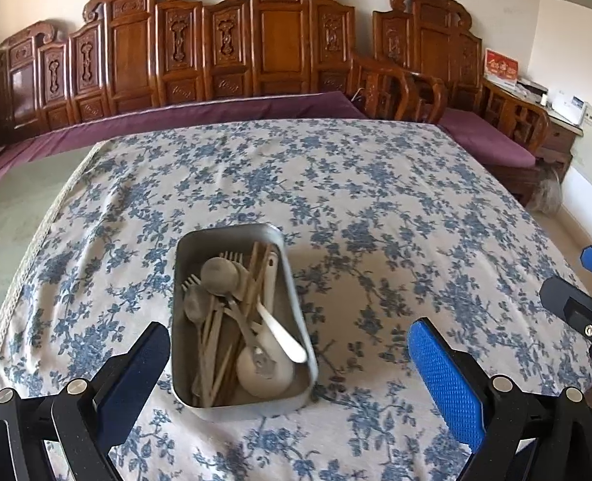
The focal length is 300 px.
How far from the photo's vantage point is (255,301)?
0.318m

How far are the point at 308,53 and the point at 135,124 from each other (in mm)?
824

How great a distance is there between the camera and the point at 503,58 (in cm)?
121.8

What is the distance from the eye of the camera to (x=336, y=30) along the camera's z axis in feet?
3.714

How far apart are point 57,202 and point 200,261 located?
1.280 ft

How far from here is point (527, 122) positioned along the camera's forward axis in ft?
3.422

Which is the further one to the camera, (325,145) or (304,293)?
(325,145)

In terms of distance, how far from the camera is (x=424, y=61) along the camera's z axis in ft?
4.070

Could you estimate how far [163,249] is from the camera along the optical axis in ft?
1.274

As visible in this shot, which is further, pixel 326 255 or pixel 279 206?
pixel 279 206

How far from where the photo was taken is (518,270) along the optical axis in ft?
1.264

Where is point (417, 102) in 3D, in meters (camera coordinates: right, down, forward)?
(0.452, -0.510, 0.957)

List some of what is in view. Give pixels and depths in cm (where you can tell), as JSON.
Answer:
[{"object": "blue-flowered tablecloth", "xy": [387, 210], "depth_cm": 47.4}, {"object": "side cabinet", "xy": [570, 137]}, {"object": "grey metal tray", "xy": [304, 340], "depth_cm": 25.9}]

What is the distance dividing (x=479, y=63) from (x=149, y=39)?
1.747m

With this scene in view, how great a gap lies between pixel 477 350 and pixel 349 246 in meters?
0.223

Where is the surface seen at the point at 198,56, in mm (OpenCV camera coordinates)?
(-434, -829, 1103)

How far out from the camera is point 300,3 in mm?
1039

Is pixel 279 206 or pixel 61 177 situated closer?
pixel 279 206
